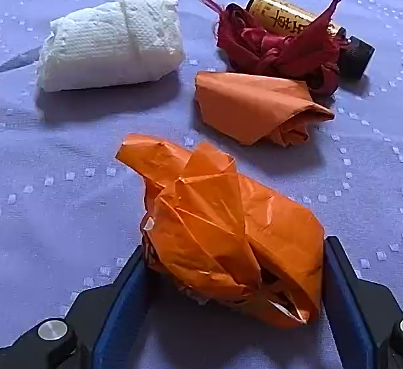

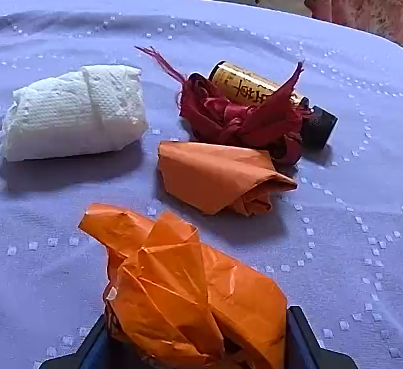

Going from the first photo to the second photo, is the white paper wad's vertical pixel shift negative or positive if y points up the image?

negative

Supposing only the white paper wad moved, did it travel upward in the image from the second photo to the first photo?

yes

